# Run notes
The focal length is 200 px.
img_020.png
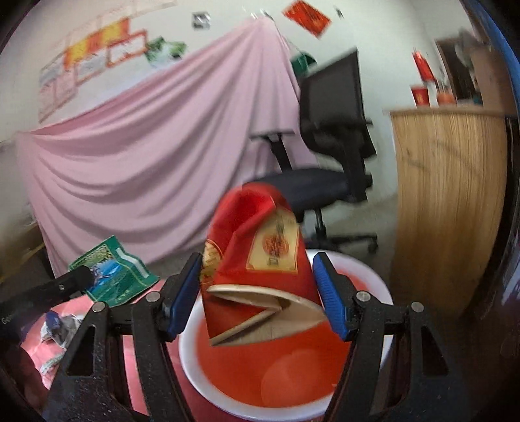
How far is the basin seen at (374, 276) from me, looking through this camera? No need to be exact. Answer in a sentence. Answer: In camera coordinates, the basin seen at (374, 276) has a depth of 22 centimetres.
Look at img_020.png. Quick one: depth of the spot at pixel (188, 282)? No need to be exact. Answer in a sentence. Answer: Along the camera's viewing axis, the spot at pixel (188, 282) is 8 centimetres out.
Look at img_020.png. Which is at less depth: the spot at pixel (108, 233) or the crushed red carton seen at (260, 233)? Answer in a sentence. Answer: For the spot at pixel (108, 233) versus the crushed red carton seen at (260, 233), closer to the camera is the crushed red carton seen at (260, 233).
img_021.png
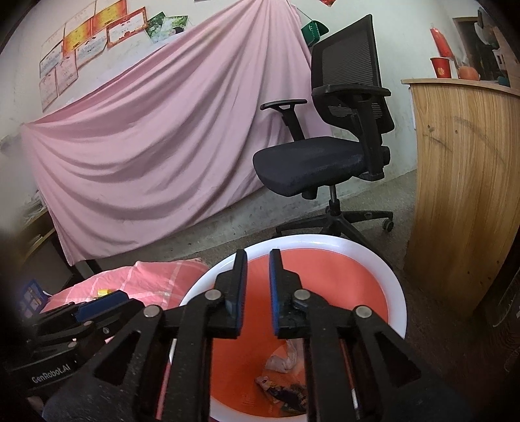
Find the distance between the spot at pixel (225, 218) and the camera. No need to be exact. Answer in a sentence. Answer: The z-distance from the camera to the spot at pixel (225, 218) is 115 centimetres.
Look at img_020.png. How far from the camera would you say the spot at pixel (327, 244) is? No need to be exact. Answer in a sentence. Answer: The spot at pixel (327, 244) lies at roughly 81 centimetres from the camera.
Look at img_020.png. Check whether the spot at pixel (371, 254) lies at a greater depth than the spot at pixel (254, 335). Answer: yes
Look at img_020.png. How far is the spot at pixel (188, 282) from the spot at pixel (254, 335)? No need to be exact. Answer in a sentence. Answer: Measured in 3D, the distance from the spot at pixel (188, 282) to the spot at pixel (254, 335) is 4 centimetres.
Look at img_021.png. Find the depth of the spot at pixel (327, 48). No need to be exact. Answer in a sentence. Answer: The camera is separated from the spot at pixel (327, 48) by 63 centimetres.
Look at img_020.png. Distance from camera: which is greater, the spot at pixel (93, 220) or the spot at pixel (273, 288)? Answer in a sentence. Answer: Of the pair the spot at pixel (93, 220) and the spot at pixel (273, 288), the one farther out is the spot at pixel (93, 220).
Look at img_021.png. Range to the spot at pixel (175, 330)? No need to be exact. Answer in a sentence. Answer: From the lens, the spot at pixel (175, 330) is about 6 centimetres away.
